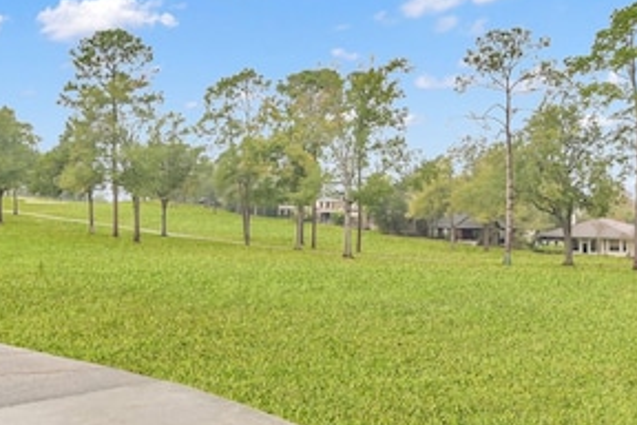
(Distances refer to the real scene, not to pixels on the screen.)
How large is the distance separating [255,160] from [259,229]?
2333cm

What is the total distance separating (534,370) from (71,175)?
26.1 meters

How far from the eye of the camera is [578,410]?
6.19 metres

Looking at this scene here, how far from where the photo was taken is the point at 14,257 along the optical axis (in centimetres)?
1897

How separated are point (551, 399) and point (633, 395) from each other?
89 cm

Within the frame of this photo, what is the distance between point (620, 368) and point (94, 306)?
24.0 ft

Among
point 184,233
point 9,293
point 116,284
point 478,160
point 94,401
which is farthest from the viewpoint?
point 478,160

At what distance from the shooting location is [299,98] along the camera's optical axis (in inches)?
1291

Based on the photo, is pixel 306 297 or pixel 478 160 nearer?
pixel 306 297

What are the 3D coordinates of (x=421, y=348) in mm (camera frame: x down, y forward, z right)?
(1679, 8572, 1199)

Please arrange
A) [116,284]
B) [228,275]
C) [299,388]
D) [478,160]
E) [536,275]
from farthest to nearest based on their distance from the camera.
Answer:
[478,160]
[536,275]
[228,275]
[116,284]
[299,388]

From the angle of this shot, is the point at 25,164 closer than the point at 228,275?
No

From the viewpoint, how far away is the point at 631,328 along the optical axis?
36.4 feet

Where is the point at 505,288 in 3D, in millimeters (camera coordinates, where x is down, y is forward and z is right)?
(1754, 16293, 4122)

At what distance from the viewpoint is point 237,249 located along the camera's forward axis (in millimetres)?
31944

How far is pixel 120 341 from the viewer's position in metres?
7.86

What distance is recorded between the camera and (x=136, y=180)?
3069 centimetres

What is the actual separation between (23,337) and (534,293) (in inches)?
452

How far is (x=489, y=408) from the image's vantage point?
6.08 meters

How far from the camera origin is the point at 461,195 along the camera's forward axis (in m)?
48.2

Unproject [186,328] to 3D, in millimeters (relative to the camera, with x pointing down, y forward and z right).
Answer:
(1618, 9064, -1846)

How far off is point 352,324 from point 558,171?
23.1 metres
